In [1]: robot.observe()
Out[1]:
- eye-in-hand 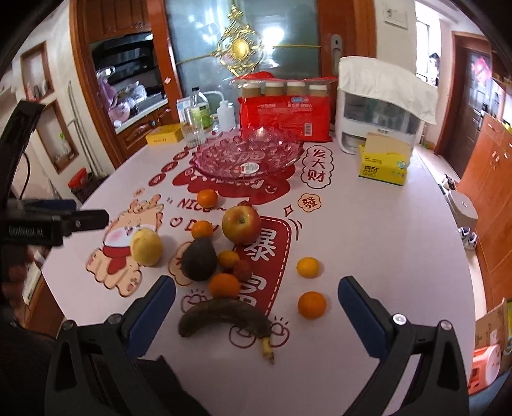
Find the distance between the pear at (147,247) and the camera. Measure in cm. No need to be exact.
approx. 30 centimeters
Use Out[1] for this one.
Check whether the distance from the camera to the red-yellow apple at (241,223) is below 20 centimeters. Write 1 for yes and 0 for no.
0
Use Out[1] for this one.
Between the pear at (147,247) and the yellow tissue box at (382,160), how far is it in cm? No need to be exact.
approx. 54 centimeters
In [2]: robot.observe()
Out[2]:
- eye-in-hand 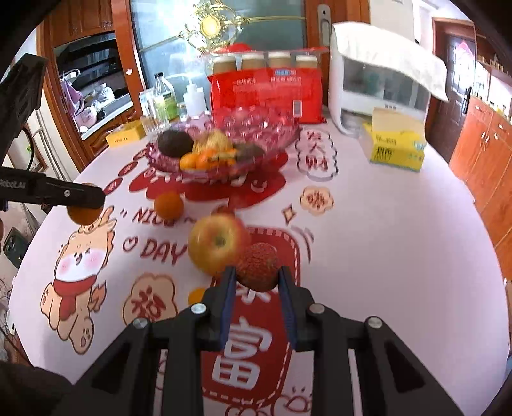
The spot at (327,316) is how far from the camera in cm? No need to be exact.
approx. 7 centimeters
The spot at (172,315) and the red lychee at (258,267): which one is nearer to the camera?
the red lychee at (258,267)
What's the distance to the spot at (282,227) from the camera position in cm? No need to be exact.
approx. 25 centimeters
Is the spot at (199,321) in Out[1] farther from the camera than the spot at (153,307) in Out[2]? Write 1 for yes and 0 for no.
1
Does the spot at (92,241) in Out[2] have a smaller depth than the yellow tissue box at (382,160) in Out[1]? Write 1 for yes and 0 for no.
1
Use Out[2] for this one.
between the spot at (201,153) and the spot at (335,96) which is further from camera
the spot at (335,96)
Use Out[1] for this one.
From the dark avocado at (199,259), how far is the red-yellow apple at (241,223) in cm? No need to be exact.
approx. 9 centimeters
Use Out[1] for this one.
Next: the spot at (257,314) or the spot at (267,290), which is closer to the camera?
the spot at (257,314)
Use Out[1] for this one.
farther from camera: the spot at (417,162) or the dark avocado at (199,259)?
the spot at (417,162)
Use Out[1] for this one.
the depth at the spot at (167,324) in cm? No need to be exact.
approx. 25 centimeters
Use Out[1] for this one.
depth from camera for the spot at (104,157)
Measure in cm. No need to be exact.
approx. 115 centimeters
